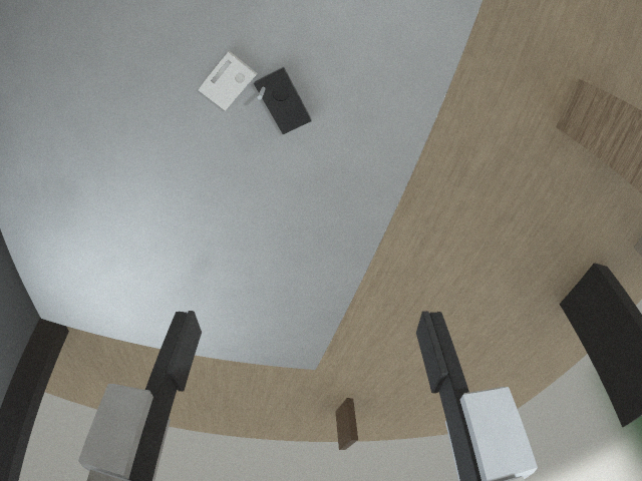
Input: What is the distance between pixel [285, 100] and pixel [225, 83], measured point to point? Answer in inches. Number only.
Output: 3.1
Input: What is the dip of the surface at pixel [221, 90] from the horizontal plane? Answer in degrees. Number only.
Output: 0
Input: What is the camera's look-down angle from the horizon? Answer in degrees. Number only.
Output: 50
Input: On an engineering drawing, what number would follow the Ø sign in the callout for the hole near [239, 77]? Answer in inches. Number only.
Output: 0.5
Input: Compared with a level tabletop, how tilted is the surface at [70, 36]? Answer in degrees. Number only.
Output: 0
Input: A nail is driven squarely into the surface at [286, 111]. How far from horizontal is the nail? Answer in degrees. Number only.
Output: 90
